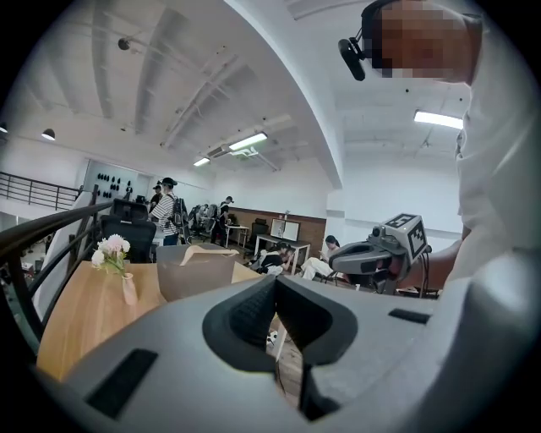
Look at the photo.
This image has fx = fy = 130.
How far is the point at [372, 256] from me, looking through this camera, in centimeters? 17.1 centimeters
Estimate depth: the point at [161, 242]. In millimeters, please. 1293 millimeters
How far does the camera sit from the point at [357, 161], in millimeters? 2574 millimeters
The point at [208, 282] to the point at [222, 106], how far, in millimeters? 3316 millimeters
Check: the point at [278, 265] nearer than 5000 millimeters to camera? yes
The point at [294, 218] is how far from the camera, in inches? 137.1 inches
